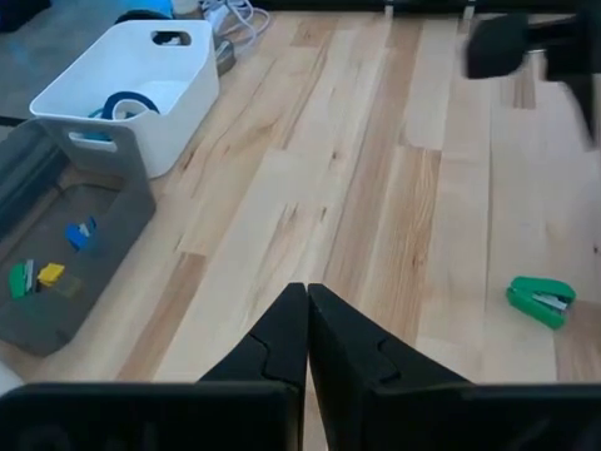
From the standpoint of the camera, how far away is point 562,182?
1.234 feet

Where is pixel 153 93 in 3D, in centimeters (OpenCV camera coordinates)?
(-19.5, -17.5, 52.4)

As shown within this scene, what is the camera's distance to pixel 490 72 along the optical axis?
0.288 m

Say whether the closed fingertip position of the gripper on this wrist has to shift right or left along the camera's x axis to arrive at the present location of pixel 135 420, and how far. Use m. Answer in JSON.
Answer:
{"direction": "left", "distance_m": 0.016}

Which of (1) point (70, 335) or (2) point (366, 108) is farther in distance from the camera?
(2) point (366, 108)

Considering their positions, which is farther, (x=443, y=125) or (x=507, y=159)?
(x=443, y=125)

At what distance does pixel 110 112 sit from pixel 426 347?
379 mm

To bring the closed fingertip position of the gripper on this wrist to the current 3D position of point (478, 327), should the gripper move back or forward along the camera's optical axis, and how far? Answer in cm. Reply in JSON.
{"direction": "forward", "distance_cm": 18.7}

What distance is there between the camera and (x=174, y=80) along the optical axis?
53.7 cm

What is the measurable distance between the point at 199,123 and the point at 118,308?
0.242 m

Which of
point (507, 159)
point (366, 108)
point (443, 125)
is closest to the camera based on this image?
point (507, 159)

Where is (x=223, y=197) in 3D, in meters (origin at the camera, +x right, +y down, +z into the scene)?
(-0.077, -0.028, 0.399)

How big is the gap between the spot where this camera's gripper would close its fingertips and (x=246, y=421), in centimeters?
7.5

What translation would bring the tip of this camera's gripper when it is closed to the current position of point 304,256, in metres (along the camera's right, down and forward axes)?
(0.001, 0.006, 0.237)

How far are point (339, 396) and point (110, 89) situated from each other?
20.52 inches

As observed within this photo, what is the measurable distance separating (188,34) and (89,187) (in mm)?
223

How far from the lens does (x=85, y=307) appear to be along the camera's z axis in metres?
0.322

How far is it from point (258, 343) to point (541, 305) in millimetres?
282

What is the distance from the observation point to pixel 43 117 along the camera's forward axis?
1.224 ft

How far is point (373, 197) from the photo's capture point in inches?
15.09

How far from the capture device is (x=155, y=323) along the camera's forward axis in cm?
31.6

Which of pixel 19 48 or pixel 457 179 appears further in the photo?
pixel 19 48

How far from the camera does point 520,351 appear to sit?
284 millimetres

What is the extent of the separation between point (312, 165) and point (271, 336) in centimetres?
35.3

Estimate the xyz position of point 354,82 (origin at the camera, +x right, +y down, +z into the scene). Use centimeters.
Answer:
(6.5, -17.5, 50.4)

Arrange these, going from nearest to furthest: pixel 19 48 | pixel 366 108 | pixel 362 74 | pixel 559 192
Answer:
pixel 559 192 < pixel 366 108 < pixel 362 74 < pixel 19 48

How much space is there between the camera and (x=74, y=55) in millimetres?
2512
